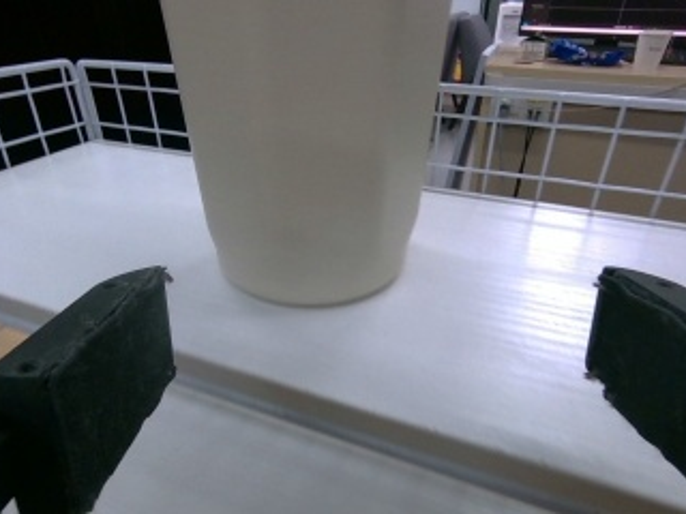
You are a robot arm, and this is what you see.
- How far back from the lens is pixel x=344, y=303, in cm? Leave out the unit.
= 19.9
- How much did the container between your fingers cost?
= I can't tell its price by looking.
- Depth to pixel x=288, y=262, please. Measure in cm. Leave out the unit.
= 18.4
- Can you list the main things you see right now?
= Pale cups, white surface, wire railing, desk, monitor, gripper fingers.
- How much distance separates the camera from pixel x=303, y=210, in cm? Leave out the unit.
= 17.1
- what depth is pixel x=472, y=320 at
Measure in cm. Leave out the unit.
= 18.9
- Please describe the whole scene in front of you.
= A large off-white, cup-like container stands on a white surface between my two dark gripper fingers. A white wire railing runs along the back of the surface. Beyond it, there is a desk with a monitor, a small pale cup and some blue items.
